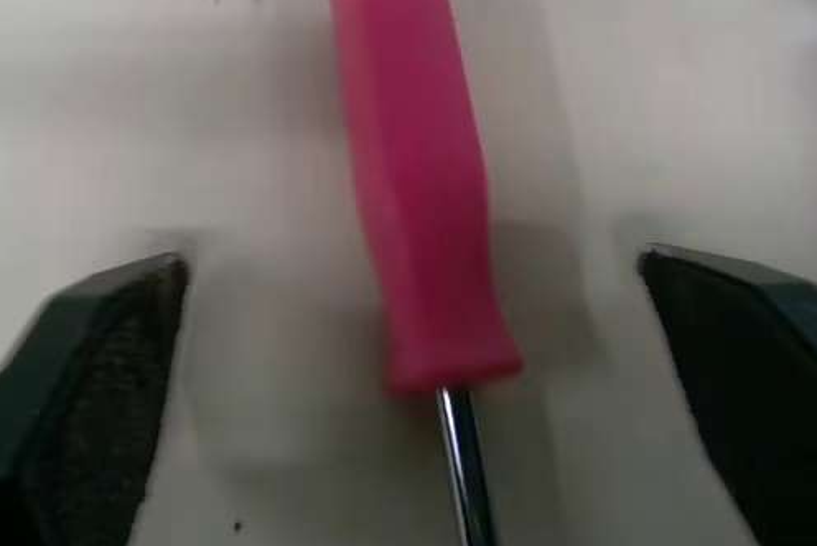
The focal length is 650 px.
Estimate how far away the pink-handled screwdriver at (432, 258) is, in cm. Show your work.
True span ≈ 1.6 cm
Edges: (376, 268), (488, 249)
Span in pixels = sqrt((488 - 376)^2 + (268 - 249)^2) = 114 px
Depth = focal length * true span / span in pixels = 650 * 1.6 / 114 = 9.1 cm
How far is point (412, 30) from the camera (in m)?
0.101
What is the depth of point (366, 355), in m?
0.102
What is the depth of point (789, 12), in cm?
13.1
